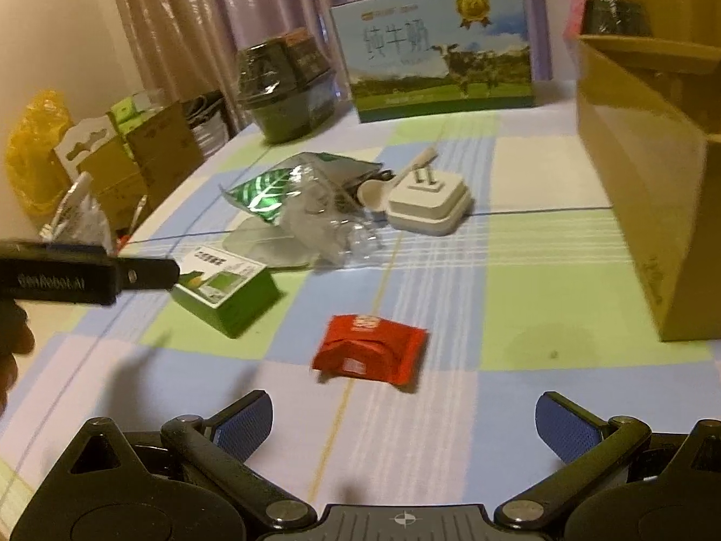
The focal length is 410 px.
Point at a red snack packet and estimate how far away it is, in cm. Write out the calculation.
Location: (358, 347)
Edges: (324, 338), (416, 361)
Apparent span = sqrt((416 - 324)**2 + (361 - 338)**2) = 95 px
Physical span ~ 5.6 cm
Depth = focal length * physical span / apparent span = 410 * 5.6 / 95 = 24.2 cm
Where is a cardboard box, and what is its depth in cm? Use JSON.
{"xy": [452, 47], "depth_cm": 47.8}
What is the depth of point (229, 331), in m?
0.281
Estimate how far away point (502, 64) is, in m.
0.483
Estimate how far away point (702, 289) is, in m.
0.175
